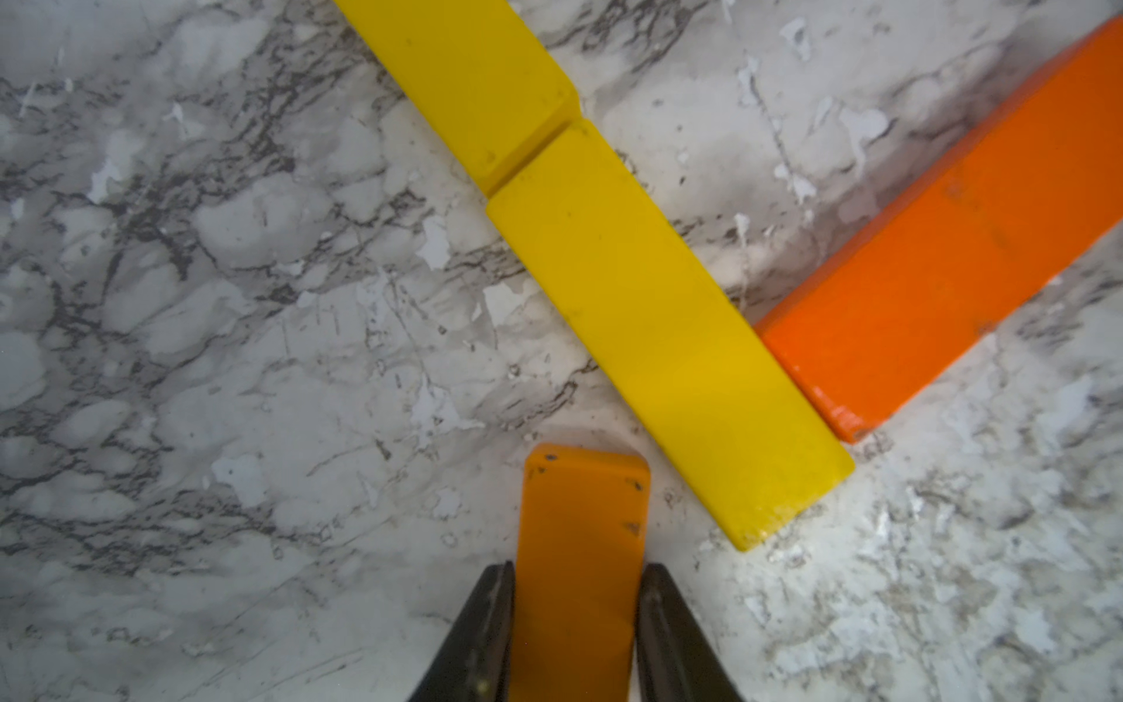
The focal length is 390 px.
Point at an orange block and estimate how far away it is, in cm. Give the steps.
Pixel: (582, 520)
Opposite edges: (515, 571), (638, 583)
Span in pixels = sqrt((638 - 515)^2 + (583 - 571)^2) = 124 px
Physical span ≈ 2.6 cm
Depth = focal length * physical span / span in pixels = 390 * 2.6 / 124 = 8.2 cm
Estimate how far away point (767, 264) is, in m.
0.10
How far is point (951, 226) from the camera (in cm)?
8.0
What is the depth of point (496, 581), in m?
0.09
